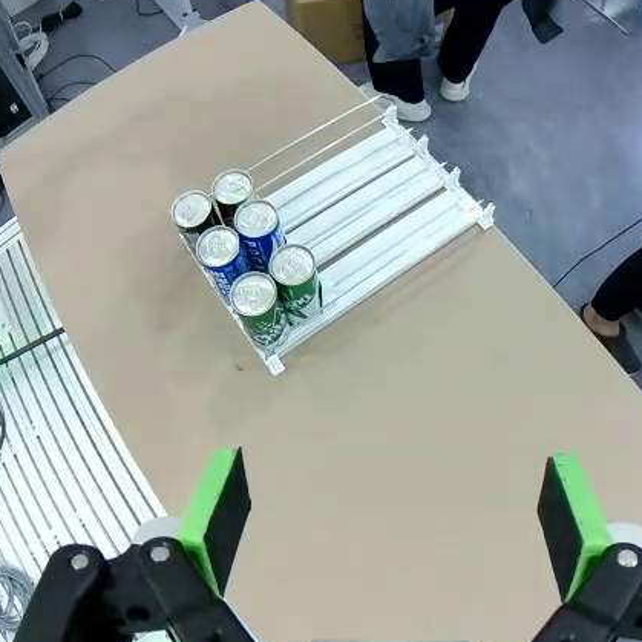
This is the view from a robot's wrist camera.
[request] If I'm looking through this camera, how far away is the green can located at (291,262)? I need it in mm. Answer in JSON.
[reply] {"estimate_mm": 599}
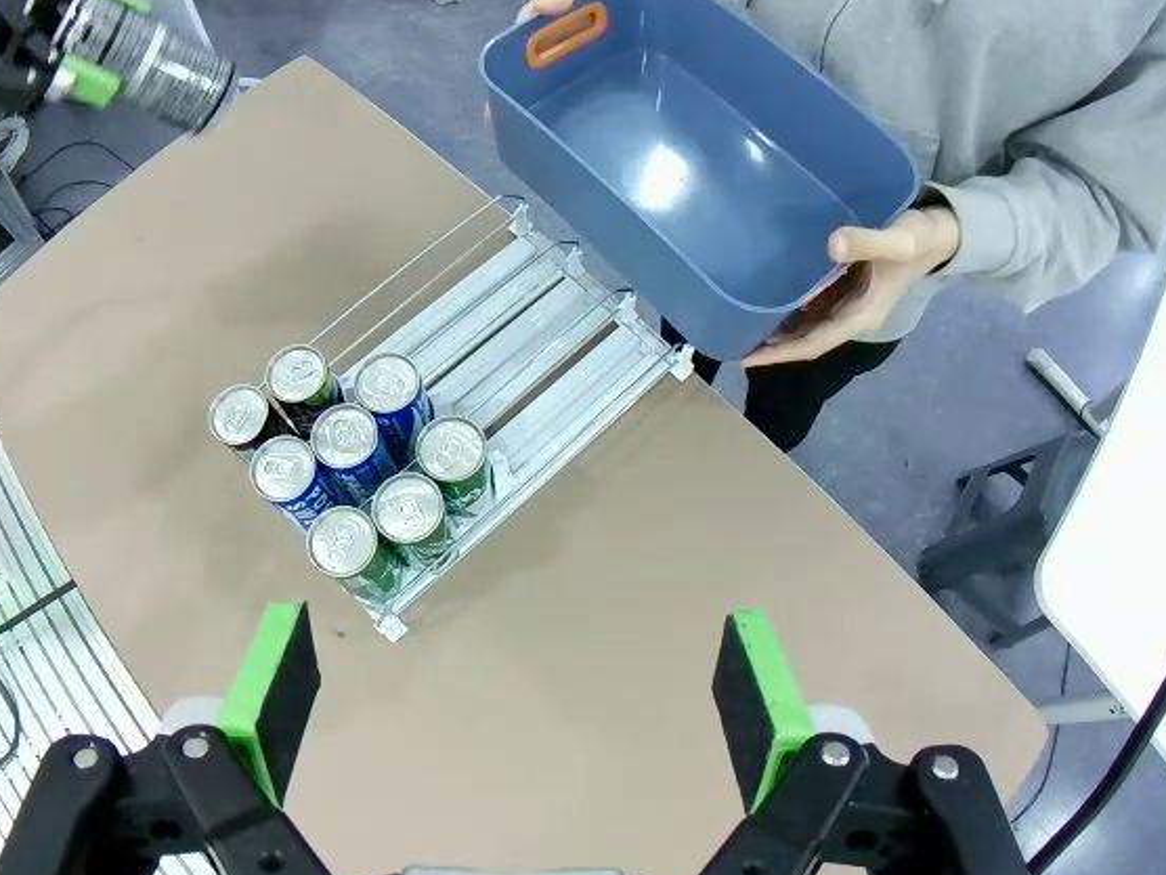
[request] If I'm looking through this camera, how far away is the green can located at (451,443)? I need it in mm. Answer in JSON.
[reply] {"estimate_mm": 550}
